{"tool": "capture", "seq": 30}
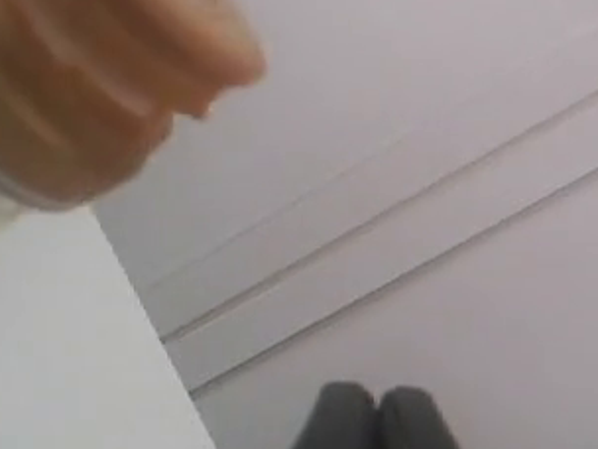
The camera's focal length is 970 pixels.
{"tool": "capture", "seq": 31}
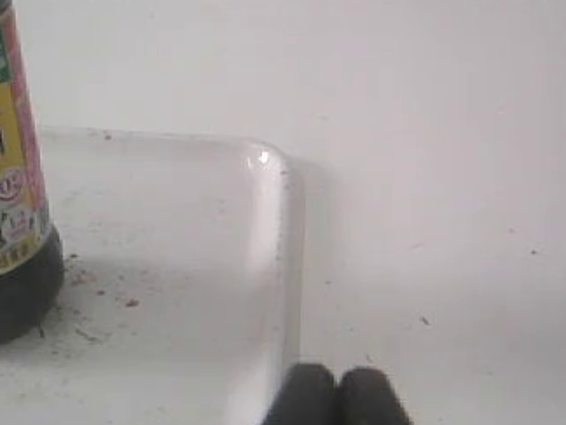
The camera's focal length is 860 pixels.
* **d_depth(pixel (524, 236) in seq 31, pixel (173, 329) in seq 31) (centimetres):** 5.6
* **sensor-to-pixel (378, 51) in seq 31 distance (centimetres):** 59.6
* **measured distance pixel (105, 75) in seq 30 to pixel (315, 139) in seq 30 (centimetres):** 90.2
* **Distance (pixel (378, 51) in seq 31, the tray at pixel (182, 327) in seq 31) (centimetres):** 30.3
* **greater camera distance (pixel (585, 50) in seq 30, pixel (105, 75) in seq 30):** pixel (585, 50) in seq 30
